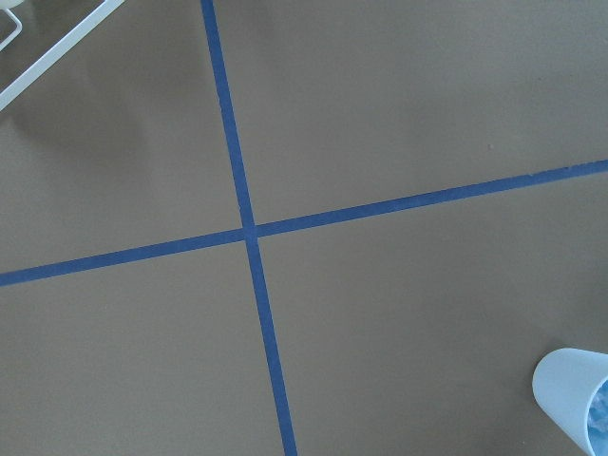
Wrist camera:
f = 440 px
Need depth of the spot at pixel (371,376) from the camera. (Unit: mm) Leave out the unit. 358
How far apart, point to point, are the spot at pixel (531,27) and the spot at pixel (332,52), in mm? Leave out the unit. 168
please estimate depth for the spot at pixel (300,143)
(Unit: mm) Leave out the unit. 361
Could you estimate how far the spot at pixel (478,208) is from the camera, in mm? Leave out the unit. 362
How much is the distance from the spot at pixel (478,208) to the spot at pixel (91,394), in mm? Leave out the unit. 347
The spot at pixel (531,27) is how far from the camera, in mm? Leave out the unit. 367
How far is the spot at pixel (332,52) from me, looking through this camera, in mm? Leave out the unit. 363
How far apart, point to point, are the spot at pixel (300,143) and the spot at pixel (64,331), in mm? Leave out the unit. 243
